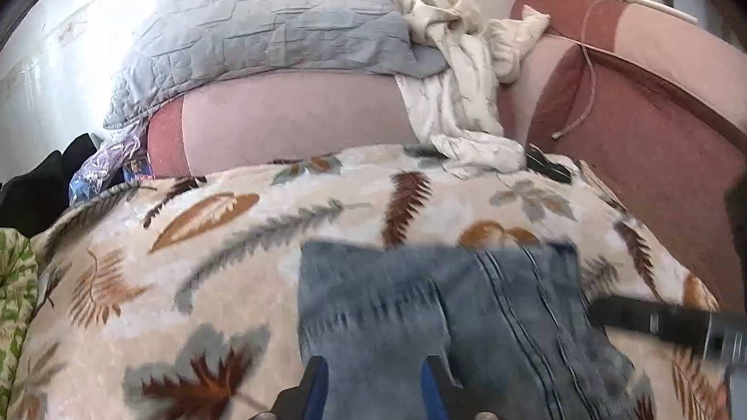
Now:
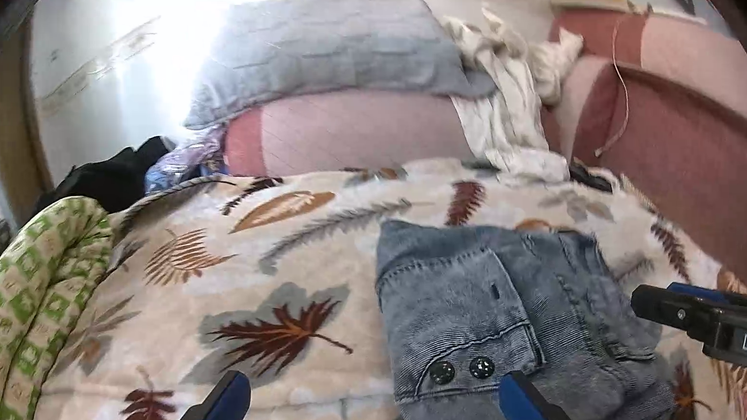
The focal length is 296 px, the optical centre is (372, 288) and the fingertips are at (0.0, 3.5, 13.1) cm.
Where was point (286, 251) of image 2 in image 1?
[203, 279]
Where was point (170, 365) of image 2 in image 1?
out of view
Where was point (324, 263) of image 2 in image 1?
[242, 295]
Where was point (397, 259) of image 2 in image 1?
[318, 306]
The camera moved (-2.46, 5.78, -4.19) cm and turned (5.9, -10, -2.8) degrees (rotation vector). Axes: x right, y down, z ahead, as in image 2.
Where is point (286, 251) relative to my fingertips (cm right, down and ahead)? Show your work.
Match in image 1: (203, 279)
Lens distortion: significant, but it mostly cancels in the depth
Without the rotation = (203, 279) rotated by (-5.9, 10, 2.8) degrees = (266, 303)
Shift in y = 303 - 251 = 52 px
Pixels from centre = 303 - 288 = 15 px
Depth = (focal length × move down - pixels from centre × move ahead) / shift = (296 × 5.78 - 15 × (-4.19)) / 52 = (1710.88 - (-62.85)) / 52 = 1773.73 / 52 = 34.1 cm
Right of the camera ≈ -10.2 cm
Down from the camera ≈ -4.3 cm
Offset = (right, down, depth) - fingertips = (-10.2, -4.3, 34.1) - (0.0, 3.5, 13.1) = (-10.2, -7.8, 21.0) cm
Would closing now pinch that exact spot? no
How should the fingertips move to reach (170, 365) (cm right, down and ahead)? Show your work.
Match in image 1: out of view, so can't triangulate
Depth ≈ 21.6 cm
Right of the camera ≈ -18.3 cm
Down from the camera ≈ 7.0 cm
Offset = (right, down, depth) - fingertips = (-18.3, 7.0, 21.6) - (0.0, 3.5, 13.1) = (-18.3, 3.5, 8.5) cm
Would closing now pinch that exact spot? no
